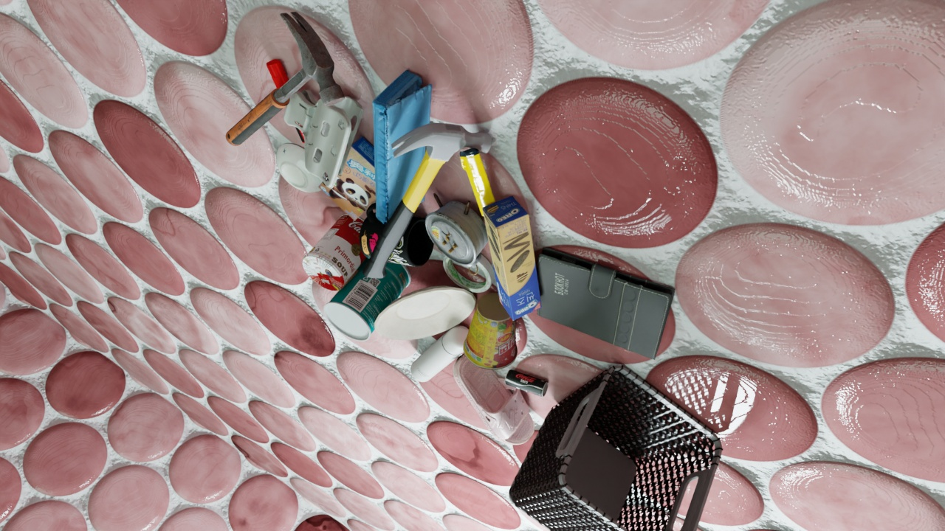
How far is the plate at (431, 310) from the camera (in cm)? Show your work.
Edges: (374, 328), (476, 300)
True size ≈ 19.0 cm
Size in pixels = √((476 - 374)² + (328 - 300)²) = 106 px
Focal length ≈ 680 px
Depth = focal length · true size / size in pixels = 680 · 19.0 / 106 = 121.9 cm
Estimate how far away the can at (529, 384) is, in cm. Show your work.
Edges: (505, 376), (547, 389)
True size ≈ 8.6 cm
Size in pixels = √((547 - 505)² + (389 - 376)²) = 44 px
Depth = focal length · true size / size in pixels = 680 · 8.6 / 44 = 132.9 cm
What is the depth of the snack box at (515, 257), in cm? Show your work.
Edges: (503, 199), (525, 315)
True size ≈ 18.3 cm
Size in pixels = √((525 - 503)² + (315 - 199)²) = 118 px
Depth = focal length · true size / size in pixels = 680 · 18.3 / 118 = 105.5 cm
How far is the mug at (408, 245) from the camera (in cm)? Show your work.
Edges: (360, 228), (433, 249)
True size ≈ 12.7 cm
Size in pixels = √((433 - 360)² + (249 - 228)²) = 76 px
Depth = focal length · true size / size in pixels = 680 · 12.7 / 76 = 113.6 cm
